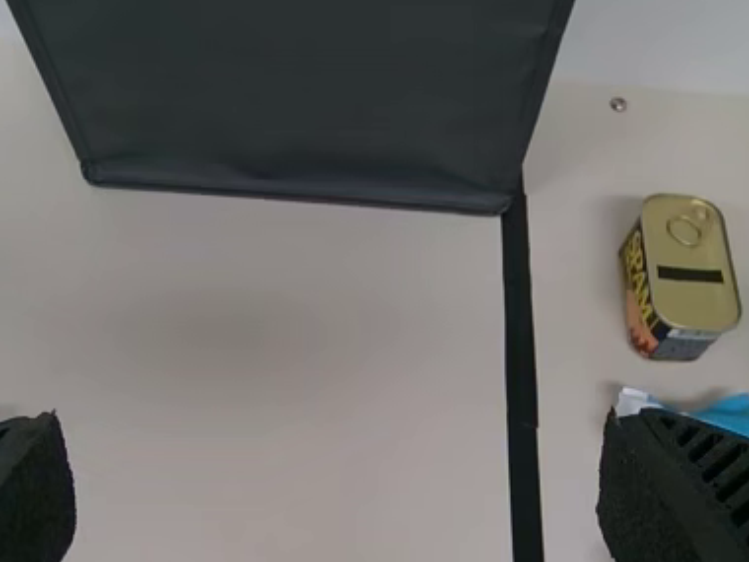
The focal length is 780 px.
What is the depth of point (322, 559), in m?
0.43
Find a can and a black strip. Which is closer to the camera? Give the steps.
Can: at (677, 257), depth ≈ 48.2 cm
Black strip: at (515, 231), depth ≈ 53.5 cm
Comparison: 48.2 < 53.5
Closer to the camera: can
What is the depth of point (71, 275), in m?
0.49
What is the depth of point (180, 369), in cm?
47.4
